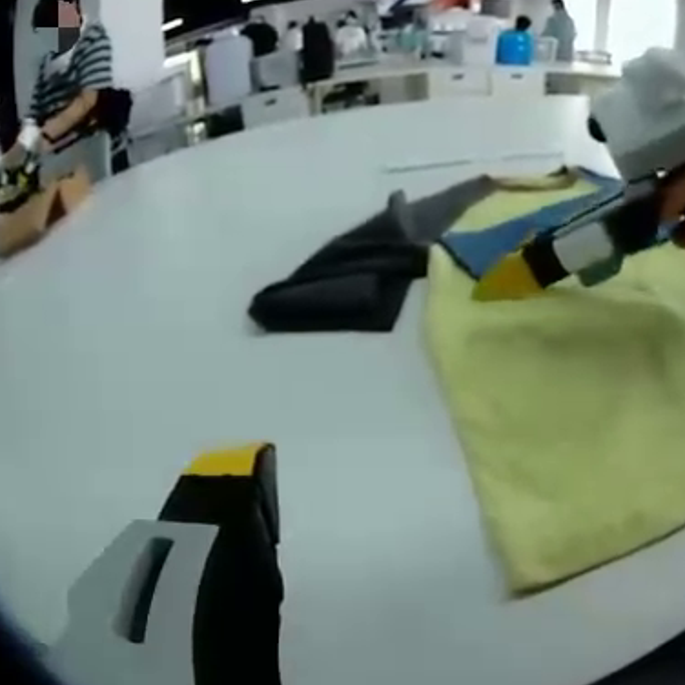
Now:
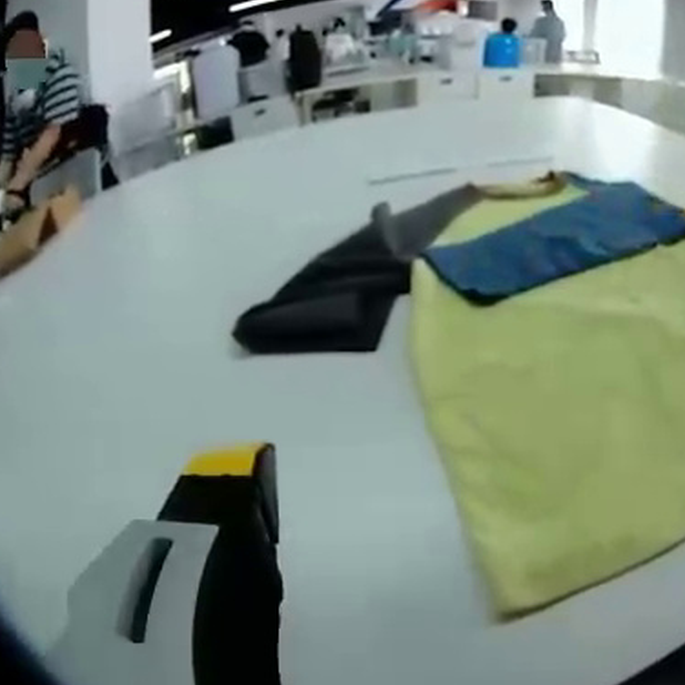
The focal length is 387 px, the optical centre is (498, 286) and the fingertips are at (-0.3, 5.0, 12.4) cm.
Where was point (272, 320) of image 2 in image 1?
[288, 299]
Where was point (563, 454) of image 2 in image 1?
[575, 435]
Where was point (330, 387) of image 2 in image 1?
[346, 366]
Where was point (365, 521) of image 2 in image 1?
[379, 498]
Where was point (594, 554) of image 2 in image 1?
[606, 533]
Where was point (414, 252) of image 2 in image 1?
[430, 238]
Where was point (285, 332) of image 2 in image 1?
[301, 311]
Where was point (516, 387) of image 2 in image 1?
[530, 369]
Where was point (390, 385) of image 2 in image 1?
[406, 365]
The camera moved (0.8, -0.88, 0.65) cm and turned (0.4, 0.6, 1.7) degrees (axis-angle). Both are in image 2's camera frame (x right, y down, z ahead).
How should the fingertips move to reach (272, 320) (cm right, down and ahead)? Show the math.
Same point in image 1: (288, 299)
Lens distortion: too large to triangulate
Depth: about 24.9 cm
Right of the camera: about -16.7 cm
Down from the camera: about 2.5 cm
Offset = (right, down, depth) - fingertips = (-16.7, 2.5, 24.9) - (-0.3, 5.0, 12.4) = (-16.4, -2.5, 12.5) cm
Is that point where the fingertips would close? no
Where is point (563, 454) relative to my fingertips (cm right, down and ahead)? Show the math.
Same point in image 1: (575, 435)
Lens distortion: too large to triangulate
Depth: about 19.0 cm
Right of the camera: about 3.5 cm
Down from the camera: about 8.9 cm
Offset = (right, down, depth) - fingertips = (3.5, 8.9, 19.0) - (-0.3, 5.0, 12.4) = (3.8, 3.9, 6.6) cm
Is that point where the fingertips would close? no
